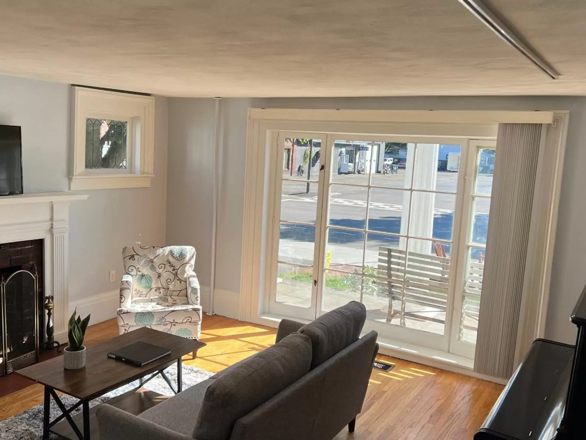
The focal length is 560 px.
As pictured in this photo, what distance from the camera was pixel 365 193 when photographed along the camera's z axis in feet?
16.1

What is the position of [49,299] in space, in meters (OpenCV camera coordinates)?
(-1.95, 0.64, 4.35)

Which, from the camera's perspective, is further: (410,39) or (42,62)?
(42,62)

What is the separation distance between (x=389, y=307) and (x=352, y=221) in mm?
811

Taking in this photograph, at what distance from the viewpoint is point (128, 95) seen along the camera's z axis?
5095mm

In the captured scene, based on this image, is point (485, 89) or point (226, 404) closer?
point (226, 404)

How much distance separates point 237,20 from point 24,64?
6.59ft

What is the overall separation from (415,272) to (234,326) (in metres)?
1.79

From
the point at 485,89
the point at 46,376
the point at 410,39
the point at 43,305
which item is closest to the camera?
the point at 410,39

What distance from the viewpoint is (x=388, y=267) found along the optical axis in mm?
4904

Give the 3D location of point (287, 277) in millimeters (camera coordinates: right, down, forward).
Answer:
(-54, 556, 5435)

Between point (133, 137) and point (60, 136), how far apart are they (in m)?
0.95

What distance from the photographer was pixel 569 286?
411 centimetres

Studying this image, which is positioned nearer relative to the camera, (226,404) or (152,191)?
(226,404)

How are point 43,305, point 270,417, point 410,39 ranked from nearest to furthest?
point 410,39 < point 270,417 < point 43,305

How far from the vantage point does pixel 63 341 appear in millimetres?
4600

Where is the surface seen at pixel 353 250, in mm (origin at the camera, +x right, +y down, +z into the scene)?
(536, 269, 5041)

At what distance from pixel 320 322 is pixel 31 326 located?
255 cm

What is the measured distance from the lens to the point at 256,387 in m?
2.35

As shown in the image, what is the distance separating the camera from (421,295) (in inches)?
189

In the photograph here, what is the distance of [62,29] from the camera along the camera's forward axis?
6.55 ft

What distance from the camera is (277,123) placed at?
5154mm

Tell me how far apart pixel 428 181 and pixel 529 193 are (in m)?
0.80
